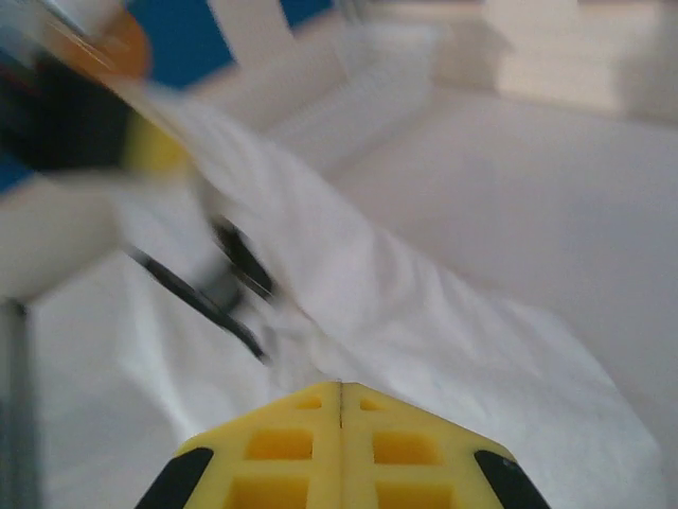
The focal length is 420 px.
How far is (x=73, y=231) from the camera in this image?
63.1 cm

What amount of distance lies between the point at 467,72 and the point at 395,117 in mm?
139

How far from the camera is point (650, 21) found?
40.4 centimetres

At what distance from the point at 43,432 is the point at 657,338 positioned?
0.55 m

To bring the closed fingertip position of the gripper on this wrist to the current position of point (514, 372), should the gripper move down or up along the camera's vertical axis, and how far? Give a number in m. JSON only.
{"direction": "down", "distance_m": 0.049}

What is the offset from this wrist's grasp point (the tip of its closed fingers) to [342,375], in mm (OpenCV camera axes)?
(3, 64, 242)

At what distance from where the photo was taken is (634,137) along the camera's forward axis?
448mm

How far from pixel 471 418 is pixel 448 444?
0.24m

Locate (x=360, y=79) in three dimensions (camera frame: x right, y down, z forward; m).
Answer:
(0.044, -0.322, 0.762)

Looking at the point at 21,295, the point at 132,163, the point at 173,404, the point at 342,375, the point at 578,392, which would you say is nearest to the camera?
the point at 132,163

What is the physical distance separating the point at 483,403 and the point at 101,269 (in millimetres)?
548

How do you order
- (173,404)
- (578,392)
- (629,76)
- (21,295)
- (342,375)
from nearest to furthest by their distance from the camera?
(578,392) < (342,375) < (173,404) < (629,76) < (21,295)

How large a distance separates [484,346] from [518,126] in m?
0.34

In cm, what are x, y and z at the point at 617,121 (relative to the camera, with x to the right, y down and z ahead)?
(32.3, -15.4, 47.5)

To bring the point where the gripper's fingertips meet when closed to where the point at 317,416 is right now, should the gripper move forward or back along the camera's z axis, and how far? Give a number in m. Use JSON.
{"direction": "back", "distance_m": 0.019}

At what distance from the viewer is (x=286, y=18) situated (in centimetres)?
68.3

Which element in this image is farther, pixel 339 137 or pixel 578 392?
pixel 339 137

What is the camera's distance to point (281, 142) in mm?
492

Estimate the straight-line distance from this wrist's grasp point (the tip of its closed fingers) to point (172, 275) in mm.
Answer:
215

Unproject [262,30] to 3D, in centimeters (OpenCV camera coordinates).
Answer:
(-12.1, -36.3, 66.9)

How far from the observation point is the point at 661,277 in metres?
0.33

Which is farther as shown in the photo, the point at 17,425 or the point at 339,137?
the point at 339,137

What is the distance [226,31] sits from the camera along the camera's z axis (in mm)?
638

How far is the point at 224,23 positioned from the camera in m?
0.63

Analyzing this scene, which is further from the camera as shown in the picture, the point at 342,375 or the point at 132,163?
the point at 342,375

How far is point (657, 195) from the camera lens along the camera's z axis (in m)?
0.38

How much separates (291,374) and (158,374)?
15.6cm
